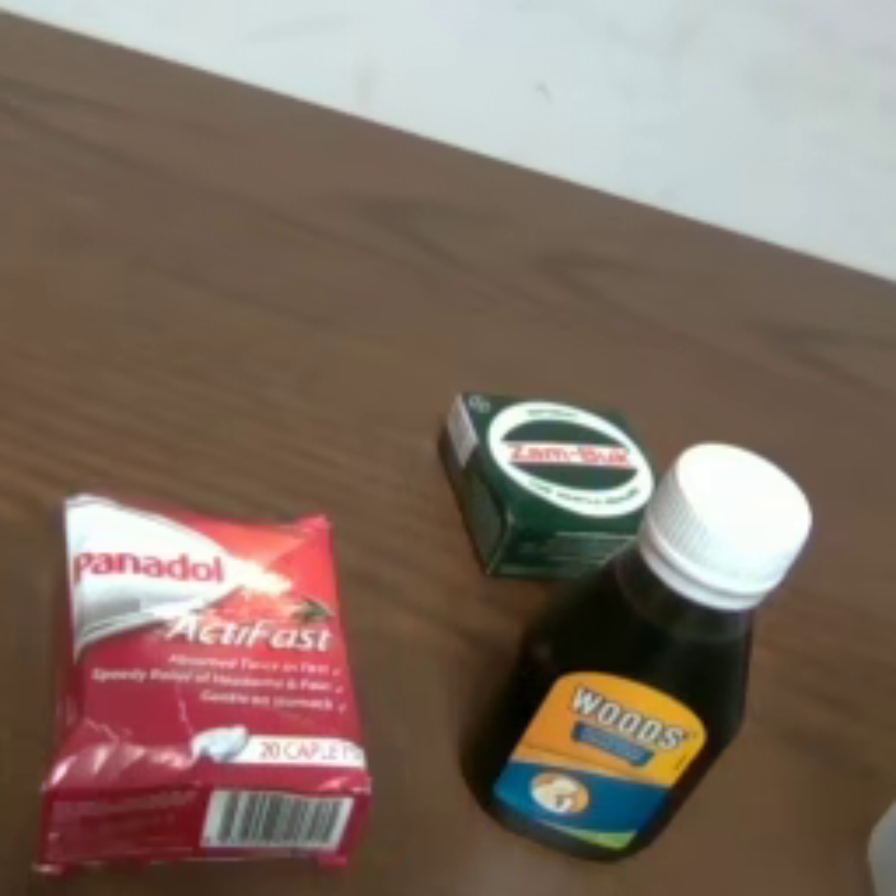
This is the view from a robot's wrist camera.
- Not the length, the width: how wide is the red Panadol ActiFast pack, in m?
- Approximately 0.065 m.
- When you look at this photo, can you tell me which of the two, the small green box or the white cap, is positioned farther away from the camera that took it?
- The small green box is farther.
